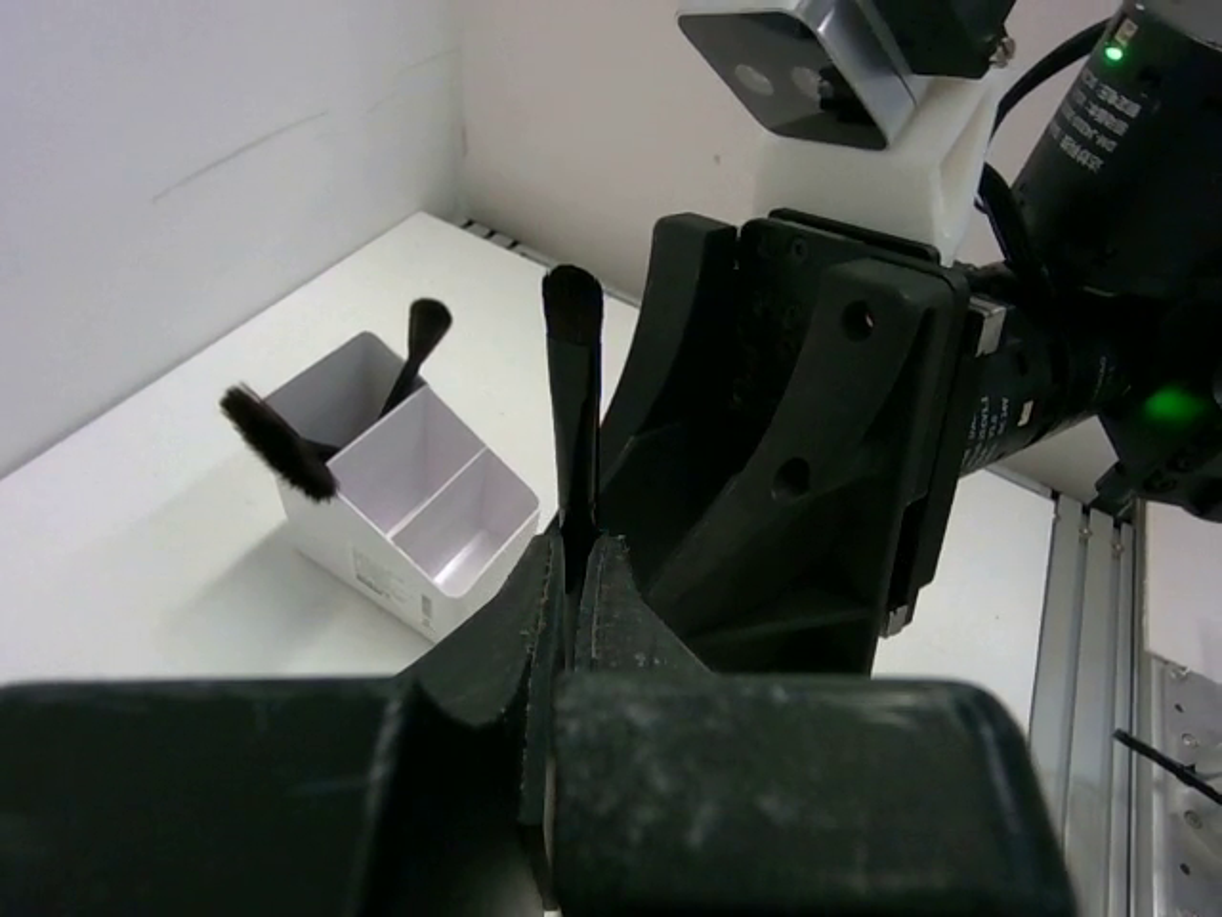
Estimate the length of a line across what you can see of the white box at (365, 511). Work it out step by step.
Real size ≈ 13.3 cm
Endpoints: (316, 561), (458, 419)
Size in pixels = √((458 − 316)² + (561 − 419)²) = 201 px
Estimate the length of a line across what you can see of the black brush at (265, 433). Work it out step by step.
Real size ≈ 7.4 cm
Endpoints: (219, 401), (336, 484)
Size in pixels = √((336 − 219)² + (484 − 401)²) = 143 px
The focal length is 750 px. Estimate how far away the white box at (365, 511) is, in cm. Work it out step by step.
Depth = focal length × real size / size in pixels = 750 × 13.3 / 201 = 49.6 cm
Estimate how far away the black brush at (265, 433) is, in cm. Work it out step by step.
Depth = focal length × real size / size in pixels = 750 × 7.4 / 143 = 38.8 cm
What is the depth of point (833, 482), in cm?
15.4
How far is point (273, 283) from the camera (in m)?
0.658
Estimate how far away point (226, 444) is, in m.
0.559
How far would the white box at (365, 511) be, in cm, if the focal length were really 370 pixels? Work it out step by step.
Depth = focal length × real size / size in pixels = 370 × 13.3 / 201 = 24.5 cm
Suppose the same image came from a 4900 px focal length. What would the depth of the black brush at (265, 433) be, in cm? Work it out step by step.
Depth = focal length × real size / size in pixels = 4900 × 7.4 / 143 = 253.6 cm
